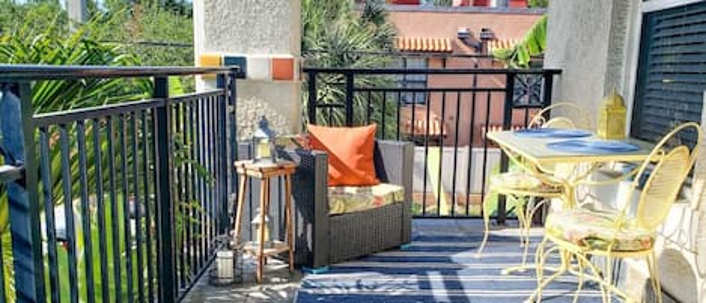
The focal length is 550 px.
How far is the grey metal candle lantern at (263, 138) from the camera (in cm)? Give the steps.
Edge pixels: (264, 115), (264, 161)
Physical span ≈ 24.9 cm
Apparent span = 161 - 115 = 46 px
Distance = focal length * physical span / apparent span = 550 * 24.9 / 46 = 297.7 cm
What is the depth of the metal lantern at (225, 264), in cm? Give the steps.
Edge pixels: (225, 249), (225, 283)
Physical span ≈ 17.4 cm
Apparent span = 283 - 249 = 34 px
Distance = focal length * physical span / apparent span = 550 * 17.4 / 34 = 281.5 cm
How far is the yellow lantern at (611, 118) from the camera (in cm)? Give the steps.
Edge pixels: (613, 91), (612, 139)
Physical span ≈ 24.8 cm
Apparent span = sqrt((613 - 612)^2 + (139 - 91)^2) = 48 px
Distance = focal length * physical span / apparent span = 550 * 24.8 / 48 = 284.2 cm
